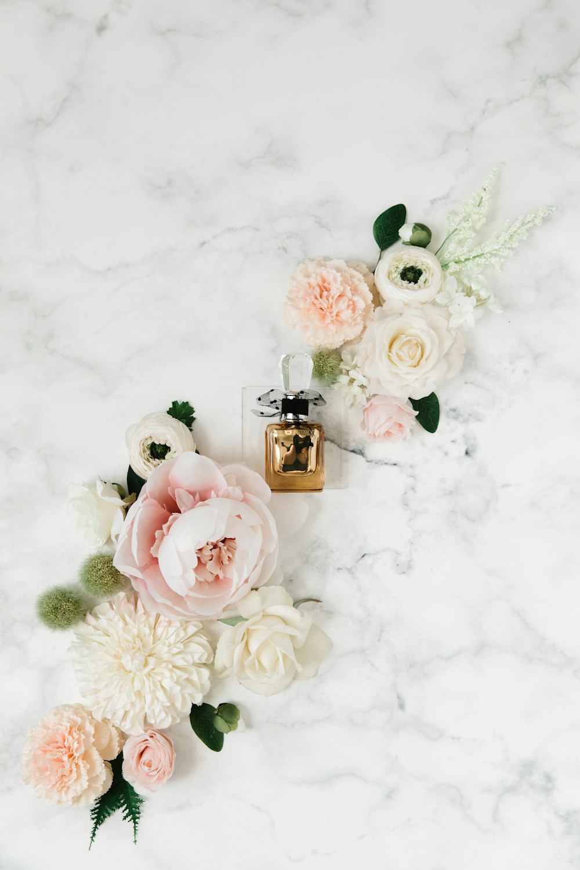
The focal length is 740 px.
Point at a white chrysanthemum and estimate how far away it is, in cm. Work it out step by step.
Location: (140, 666)
Edge pixels: (76, 631), (201, 699)
Size in the image = sqrt((201 - 76)^2 + (699 - 631)^2) = 142 px
Real size ≈ 10.9 cm
Depth = focal length * real size / size in the image = 740 * 10.9 / 142 = 56.8 cm
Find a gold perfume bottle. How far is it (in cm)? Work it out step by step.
Location: (294, 433)
Edge pixels: (294, 353), (294, 490)
Size in the image = 490 - 353 = 137 px
Real size ≈ 10.5 cm
Depth = focal length * real size / size in the image = 740 * 10.5 / 137 = 56.7 cm
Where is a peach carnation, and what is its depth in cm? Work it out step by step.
Location: (71, 756)
Edge pixels: (45, 801), (92, 716)
Size in the image = sqrt((92 - 45)^2 + (801 - 716)^2) = 97 px
Real size ≈ 7.4 cm
Depth = focal length * real size / size in the image = 740 * 7.4 / 97 = 56.5 cm
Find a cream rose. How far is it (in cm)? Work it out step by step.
Location: (271, 643)
Edge pixels: (215, 668), (315, 626)
Size in the image = sqrt((315 - 215)^2 + (668 - 626)^2) = 108 px
Real size ≈ 8.2 cm
Depth = focal length * real size / size in the image = 740 * 8.2 / 108 = 56.2 cm
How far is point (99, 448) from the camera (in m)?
0.603
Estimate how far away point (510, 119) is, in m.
0.599
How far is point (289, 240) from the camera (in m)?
0.601
